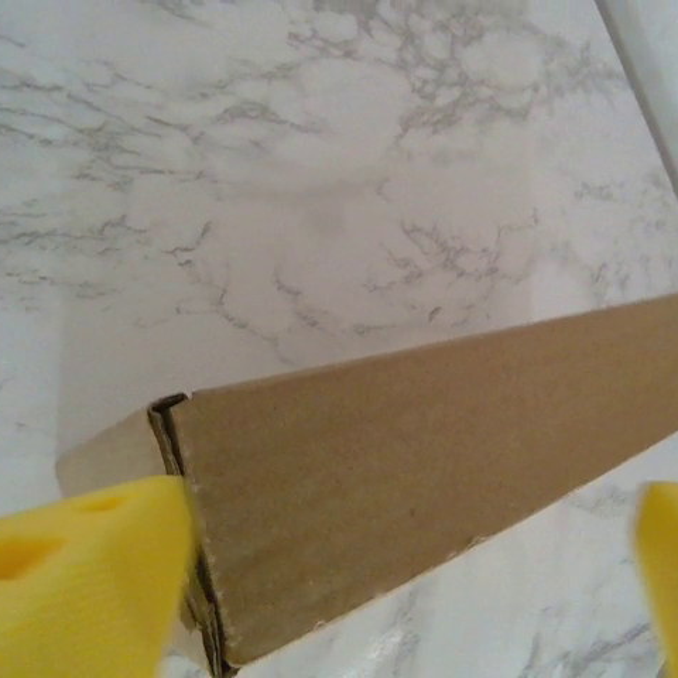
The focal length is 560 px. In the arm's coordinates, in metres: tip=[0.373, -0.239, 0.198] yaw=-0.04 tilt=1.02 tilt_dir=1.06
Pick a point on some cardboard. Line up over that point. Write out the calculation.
Cardboard: pixel (326, 473)
Where the gripper would land: (342, 512)
Offset right in the picture ≈ -0.003 m
Offset up in the picture ≈ 0.008 m
Picture right, in the arm's axes = (cos(yaw), sin(yaw)) = (cos(-0.04), sin(-0.04)) = (0.999, -0.040)
Picture up, in the arm's axes = (-sin(yaw), cos(yaw)) = (0.040, 0.999)
Move = offset right × picture right + offset up × picture up = -0.003 × (0.999, -0.040) + 0.008 × (0.040, 0.999) = (-0.003, 0.008) m
Target = tip + move = (0.373, -0.239) + (-0.003, 0.008) = (0.370, -0.231) m
Distance to move = √((-0.003)² + 0.008²) = 0.009 m
Lined up before moving (within 0.02 m)? 0.009 < 0.02, so yes
